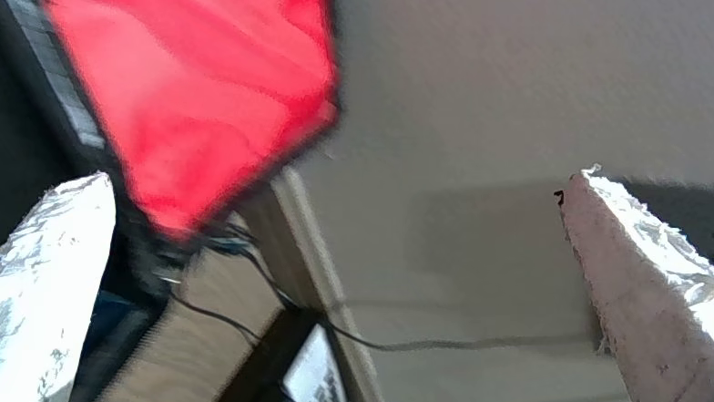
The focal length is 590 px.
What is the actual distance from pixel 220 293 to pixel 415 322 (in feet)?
0.63

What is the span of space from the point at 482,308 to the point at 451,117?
0.18 metres

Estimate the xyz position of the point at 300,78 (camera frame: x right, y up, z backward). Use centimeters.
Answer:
(-3.8, 8.0, -38.7)

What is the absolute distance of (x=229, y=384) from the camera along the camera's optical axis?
576 mm

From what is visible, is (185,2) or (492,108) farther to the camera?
(492,108)

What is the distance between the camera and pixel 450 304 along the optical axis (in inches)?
20.78

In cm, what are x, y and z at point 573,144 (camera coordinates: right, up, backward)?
(14.1, 3.7, -40.3)

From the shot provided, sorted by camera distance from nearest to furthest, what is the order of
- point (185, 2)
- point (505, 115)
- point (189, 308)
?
point (185, 2)
point (505, 115)
point (189, 308)

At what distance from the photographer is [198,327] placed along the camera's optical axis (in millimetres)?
535

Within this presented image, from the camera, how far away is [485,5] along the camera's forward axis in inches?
14.34

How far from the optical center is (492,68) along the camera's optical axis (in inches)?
15.19

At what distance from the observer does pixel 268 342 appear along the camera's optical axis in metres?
0.60

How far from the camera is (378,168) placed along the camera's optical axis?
472mm

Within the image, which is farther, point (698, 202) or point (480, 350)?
point (480, 350)

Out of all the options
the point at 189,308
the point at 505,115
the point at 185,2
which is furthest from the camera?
the point at 189,308

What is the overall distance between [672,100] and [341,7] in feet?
0.69

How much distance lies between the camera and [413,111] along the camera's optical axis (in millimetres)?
427

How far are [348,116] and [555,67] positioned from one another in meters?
0.15

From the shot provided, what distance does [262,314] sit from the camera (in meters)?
0.61

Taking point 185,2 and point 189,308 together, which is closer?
point 185,2

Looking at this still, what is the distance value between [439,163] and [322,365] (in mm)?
292

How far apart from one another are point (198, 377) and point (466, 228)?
0.29 m

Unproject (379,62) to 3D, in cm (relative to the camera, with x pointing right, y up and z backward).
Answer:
(1.4, 9.6, -41.3)
